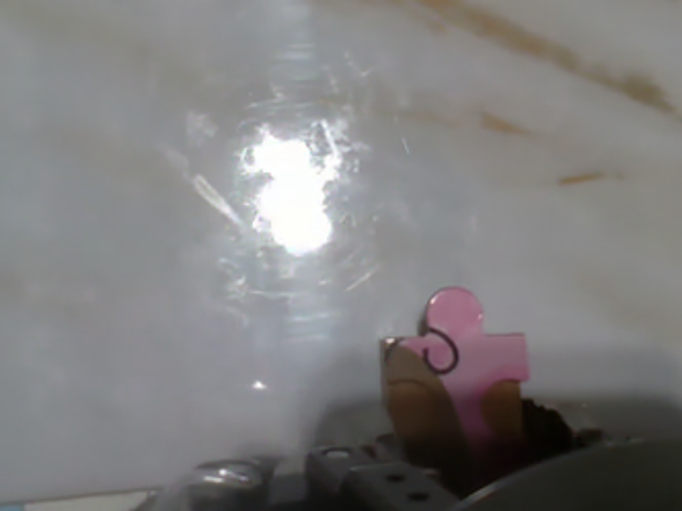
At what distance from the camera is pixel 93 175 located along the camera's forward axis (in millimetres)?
236

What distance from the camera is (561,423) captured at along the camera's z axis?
232mm

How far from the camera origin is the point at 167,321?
9.26 inches

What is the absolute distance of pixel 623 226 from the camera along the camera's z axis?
0.240 meters

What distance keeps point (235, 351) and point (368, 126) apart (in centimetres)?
6.7

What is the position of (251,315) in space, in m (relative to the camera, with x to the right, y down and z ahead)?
(-0.023, 0.015, 0.236)

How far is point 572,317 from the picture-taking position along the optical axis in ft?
0.783

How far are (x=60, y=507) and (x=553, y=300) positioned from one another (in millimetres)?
134

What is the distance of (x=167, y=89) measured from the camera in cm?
23.8

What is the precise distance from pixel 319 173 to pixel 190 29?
51 millimetres

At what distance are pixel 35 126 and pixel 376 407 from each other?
0.372 feet

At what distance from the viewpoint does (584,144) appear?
0.241 metres

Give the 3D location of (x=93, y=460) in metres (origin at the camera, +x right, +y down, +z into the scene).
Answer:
(-0.062, 0.051, 0.233)

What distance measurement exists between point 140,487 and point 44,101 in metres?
0.102

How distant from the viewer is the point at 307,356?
9.29 inches

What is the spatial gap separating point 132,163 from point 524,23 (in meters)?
0.108

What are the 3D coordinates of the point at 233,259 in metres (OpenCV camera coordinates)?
(-0.028, 0.001, 0.237)

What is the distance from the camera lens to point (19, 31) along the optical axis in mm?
238
